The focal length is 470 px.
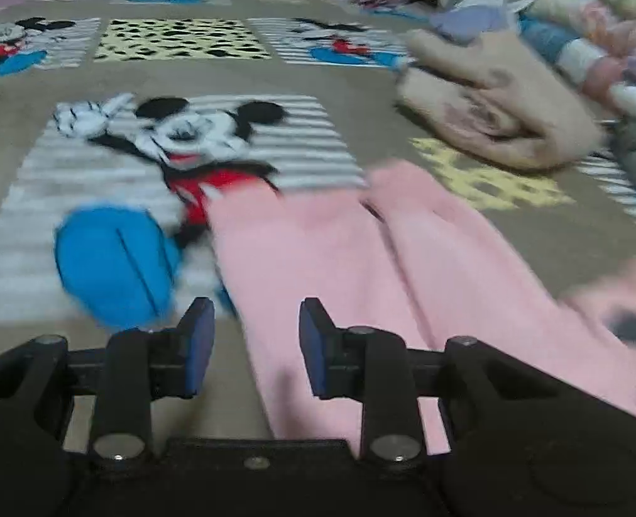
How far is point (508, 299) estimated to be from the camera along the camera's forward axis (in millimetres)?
278

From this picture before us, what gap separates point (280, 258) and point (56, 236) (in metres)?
0.15

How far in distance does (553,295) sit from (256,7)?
94.1 cm

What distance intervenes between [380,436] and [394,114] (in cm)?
50.1

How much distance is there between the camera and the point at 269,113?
0.47 meters

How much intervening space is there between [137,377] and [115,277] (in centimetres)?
20.2

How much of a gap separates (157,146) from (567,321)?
0.35 m

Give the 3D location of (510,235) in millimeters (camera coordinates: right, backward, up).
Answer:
(159, -366, 15)

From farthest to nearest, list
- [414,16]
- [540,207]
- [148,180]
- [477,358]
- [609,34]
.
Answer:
[414,16]
[609,34]
[540,207]
[148,180]
[477,358]

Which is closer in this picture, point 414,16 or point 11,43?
point 11,43

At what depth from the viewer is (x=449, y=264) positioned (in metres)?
0.29

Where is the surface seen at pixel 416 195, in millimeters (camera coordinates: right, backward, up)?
(72, -338, 45)

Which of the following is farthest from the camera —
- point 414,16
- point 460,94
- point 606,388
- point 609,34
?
point 414,16

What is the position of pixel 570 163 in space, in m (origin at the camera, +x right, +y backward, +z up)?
(0.301, -0.490, 0.102)

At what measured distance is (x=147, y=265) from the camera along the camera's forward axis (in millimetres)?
273

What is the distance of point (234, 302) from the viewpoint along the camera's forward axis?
10.06 inches

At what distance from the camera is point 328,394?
0.336ft

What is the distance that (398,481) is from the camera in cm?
6.0

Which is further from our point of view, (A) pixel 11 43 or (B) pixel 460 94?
(A) pixel 11 43

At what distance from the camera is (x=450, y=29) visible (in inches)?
32.03

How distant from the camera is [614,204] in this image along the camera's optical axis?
17.49 inches

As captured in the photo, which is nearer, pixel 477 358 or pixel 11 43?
pixel 477 358

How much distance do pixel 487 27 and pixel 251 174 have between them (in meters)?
0.72
